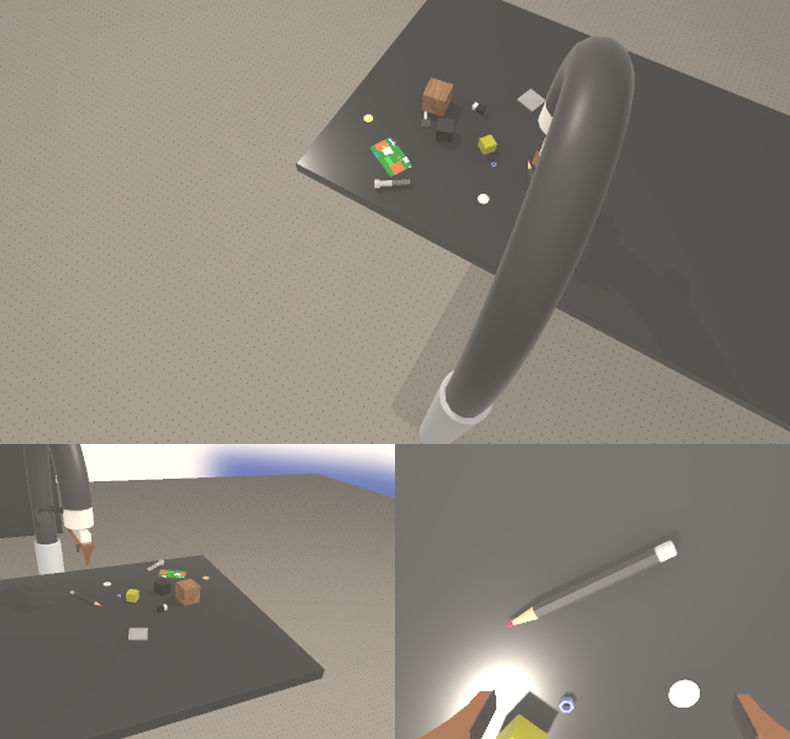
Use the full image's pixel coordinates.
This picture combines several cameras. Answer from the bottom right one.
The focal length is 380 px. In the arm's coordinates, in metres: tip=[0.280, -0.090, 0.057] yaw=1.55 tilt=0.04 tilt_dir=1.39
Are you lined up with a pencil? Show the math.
Pencil: pixel (598, 582)
Where the gripper would land: (607, 592)
Gap right in the picture ≈ -0.006 m
Gap up in the picture ≈ 0.010 m
Picture right, in the arm's axes = (cos(yaw), sin(yaw)) = (cos(1.55), sin(1.55)) = (0.021, 1.000)
Picture up, in the arm's axes = (-sin(yaw), cos(yaw)) = (-1.000, 0.021)
Move = gap right × picture right + gap up × picture up = -0.006 × (0.021, 1.000) + 0.010 × (-1.000, 0.021) = (-0.010, -0.006) m
Goal = tip + move = (0.280, -0.090) + (-0.010, -0.006) = (0.270, -0.096) m
Length of the move = √((-0.010)² + (-0.006)²) = 0.012 m
Lined up (within 0.02 m)? 0.012 < 0.02, so yes
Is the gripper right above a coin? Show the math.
Coin: pixel (684, 693)
Where the gripper would land: (607, 592)
Gap right in the picture ≈ 0.056 m
Gap up in the picture ≈ -0.076 m
Picture right, in the arm's axes = (cos(yaw), sin(yaw)) = (cos(1.55), sin(1.55)) = (0.021, 1.000)
Picture up, in the arm's axes = (-sin(yaw), cos(yaw)) = (-1.000, 0.021)
Move = gap right × picture right + gap up × picture up = 0.056 × (0.021, 1.000) + (-0.076) × (-1.000, 0.021) = (0.077, 0.054) m
Goal = tip + move = (0.280, -0.090) + (0.077, 0.054) = (0.357, -0.036) m
Length of the move = √(0.077² + 0.054²) = 0.094 m
Lined up (within 0.02 m)? 0.094 ≥ 0.02, so no
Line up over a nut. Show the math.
Nut: pixel (566, 701)
Where the gripper would land: (607, 592)
Gap right in the picture ≈ -0.029 m
Gap up in the picture ≈ -0.080 m
Picture right, in the arm's axes = (cos(yaw), sin(yaw)) = (cos(1.55), sin(1.55)) = (0.021, 1.000)
Picture up, in the arm's axes = (-sin(yaw), cos(yaw)) = (-1.000, 0.021)
Move = gap right × picture right + gap up × picture up = -0.029 × (0.021, 1.000) + (-0.080) × (-1.000, 0.021) = (0.079, -0.031) m
Goal = tip + move = (0.280, -0.090) + (0.079, -0.031) = (0.359, -0.121) m
Length of the move = √(0.079² + (-0.031)²) = 0.085 m
Lined up before the move (within 0.02 m)? 0.085 ≥ 0.02, so no
